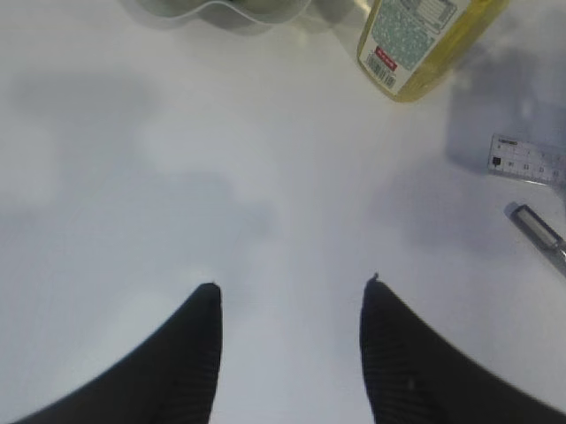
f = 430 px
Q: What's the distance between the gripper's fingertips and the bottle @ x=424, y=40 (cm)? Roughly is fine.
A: Measured at the fingertips, my distance to the bottle @ x=424, y=40 is 18 centimeters.
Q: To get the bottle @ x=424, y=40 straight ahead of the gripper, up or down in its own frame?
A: In the end effector's frame, the vertical direction toward the bottle @ x=424, y=40 is up.
